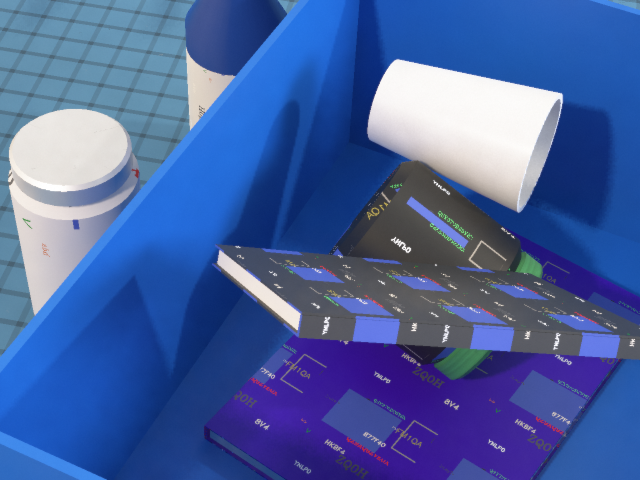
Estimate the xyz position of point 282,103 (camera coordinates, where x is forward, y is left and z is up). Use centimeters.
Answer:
(72.2, 2.1, 7.8)

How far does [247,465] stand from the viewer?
0.689m

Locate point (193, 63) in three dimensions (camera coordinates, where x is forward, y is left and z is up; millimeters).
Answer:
(775, 77, 108)

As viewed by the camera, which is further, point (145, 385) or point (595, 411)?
point (595, 411)

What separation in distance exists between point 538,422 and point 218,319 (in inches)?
7.66

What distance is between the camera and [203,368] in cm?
73.5

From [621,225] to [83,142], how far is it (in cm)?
35.3

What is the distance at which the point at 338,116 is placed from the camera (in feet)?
2.723

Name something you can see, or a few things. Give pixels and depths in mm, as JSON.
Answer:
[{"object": "book", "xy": [424, 304], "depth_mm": 544}]

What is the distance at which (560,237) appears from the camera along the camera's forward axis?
81.8 centimetres

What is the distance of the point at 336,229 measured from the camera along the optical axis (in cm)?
81.5

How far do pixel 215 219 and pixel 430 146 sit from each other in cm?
12.3

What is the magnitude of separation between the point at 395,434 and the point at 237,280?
169mm

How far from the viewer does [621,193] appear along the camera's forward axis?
79.7 cm

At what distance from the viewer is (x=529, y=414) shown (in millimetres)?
705

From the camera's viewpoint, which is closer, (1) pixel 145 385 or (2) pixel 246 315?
(1) pixel 145 385

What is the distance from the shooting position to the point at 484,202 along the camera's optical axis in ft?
2.748
